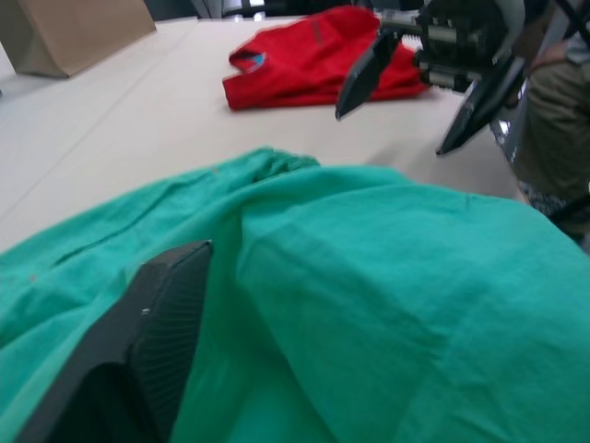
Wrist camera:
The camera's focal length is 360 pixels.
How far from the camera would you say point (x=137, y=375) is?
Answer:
6.0 centimeters
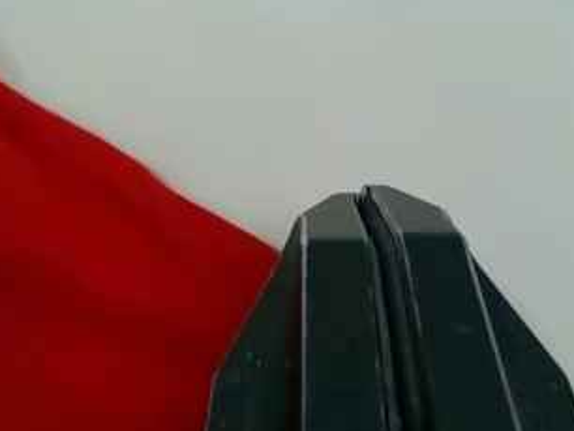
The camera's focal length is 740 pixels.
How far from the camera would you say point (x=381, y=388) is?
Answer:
6.0 centimeters
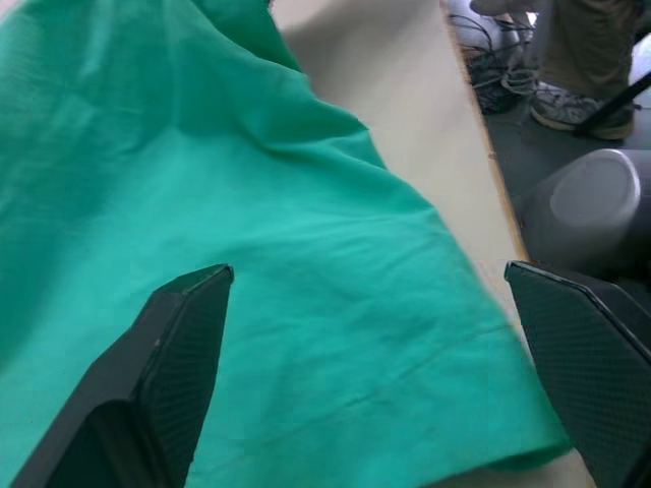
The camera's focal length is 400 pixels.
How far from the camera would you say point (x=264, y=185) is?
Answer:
19.2 centimeters
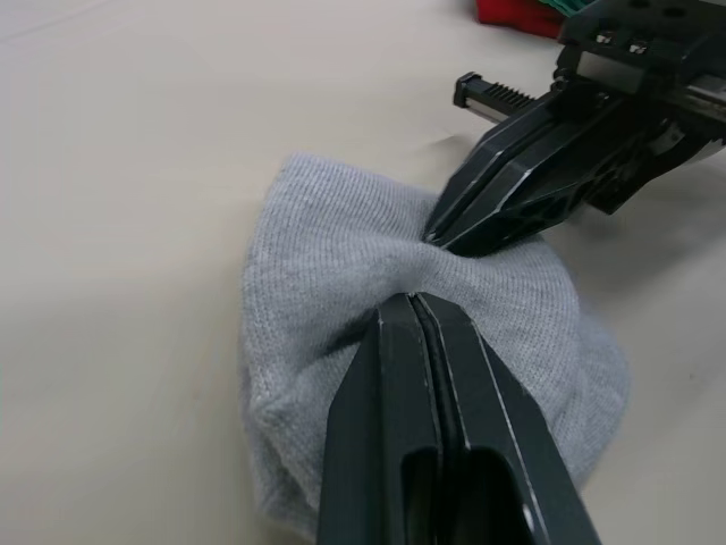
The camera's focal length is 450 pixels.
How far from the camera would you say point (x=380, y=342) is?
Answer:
7.0 centimeters
